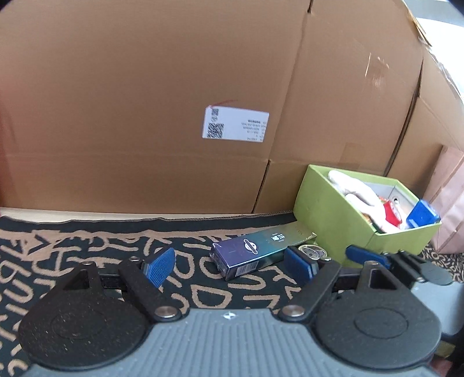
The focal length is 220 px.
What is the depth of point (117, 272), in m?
0.08
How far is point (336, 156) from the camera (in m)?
0.33
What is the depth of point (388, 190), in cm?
38.6
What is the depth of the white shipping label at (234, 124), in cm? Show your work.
Real size ~ 4.0 cm
Opposite edges: (234, 140), (236, 107)
Size in pixels = sqrt((236 - 234)**2 + (140 - 107)**2) = 33 px
Depth = focal length * real size / size in pixels = 220 * 4.0 / 33 = 26.7 cm
